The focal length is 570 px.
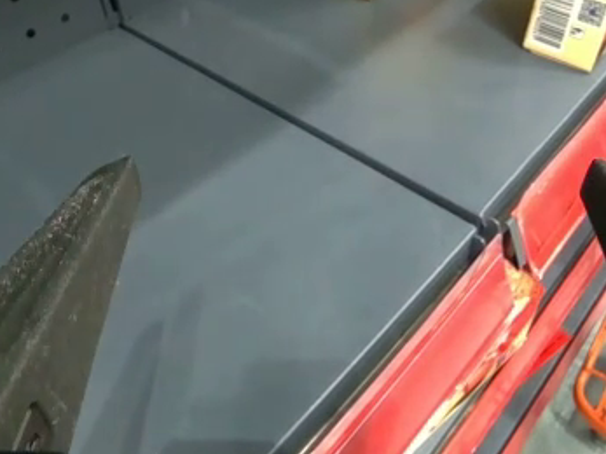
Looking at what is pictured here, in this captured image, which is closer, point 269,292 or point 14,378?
point 14,378

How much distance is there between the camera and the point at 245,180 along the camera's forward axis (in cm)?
29.0

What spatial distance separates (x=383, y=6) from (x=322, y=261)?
219mm

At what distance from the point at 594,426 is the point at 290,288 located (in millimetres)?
972

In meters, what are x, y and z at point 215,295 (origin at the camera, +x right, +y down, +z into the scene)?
(-0.037, 0.029, 0.241)

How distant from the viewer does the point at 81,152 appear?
0.994ft

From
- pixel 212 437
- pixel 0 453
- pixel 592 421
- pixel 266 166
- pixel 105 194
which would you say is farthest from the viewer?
pixel 592 421

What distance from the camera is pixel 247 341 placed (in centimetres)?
22.9

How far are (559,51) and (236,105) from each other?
19.7cm

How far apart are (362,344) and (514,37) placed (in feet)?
0.810

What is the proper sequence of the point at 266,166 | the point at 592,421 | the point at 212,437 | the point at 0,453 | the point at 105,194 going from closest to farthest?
the point at 0,453, the point at 105,194, the point at 212,437, the point at 266,166, the point at 592,421

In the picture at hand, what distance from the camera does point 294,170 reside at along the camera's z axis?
0.971 feet

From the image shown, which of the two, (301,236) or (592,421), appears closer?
(301,236)

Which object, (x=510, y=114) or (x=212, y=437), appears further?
(x=510, y=114)

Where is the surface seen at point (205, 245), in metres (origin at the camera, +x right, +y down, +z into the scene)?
(-0.045, 0.008, 0.260)

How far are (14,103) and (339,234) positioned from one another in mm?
210

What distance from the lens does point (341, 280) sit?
0.250 meters

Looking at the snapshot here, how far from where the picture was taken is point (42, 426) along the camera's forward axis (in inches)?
3.20

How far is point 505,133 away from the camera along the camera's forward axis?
0.314m

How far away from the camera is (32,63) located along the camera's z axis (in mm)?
361

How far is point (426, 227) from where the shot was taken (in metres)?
0.273

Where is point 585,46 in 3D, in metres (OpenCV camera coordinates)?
(0.165, -0.106, 0.324)

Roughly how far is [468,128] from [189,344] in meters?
0.194
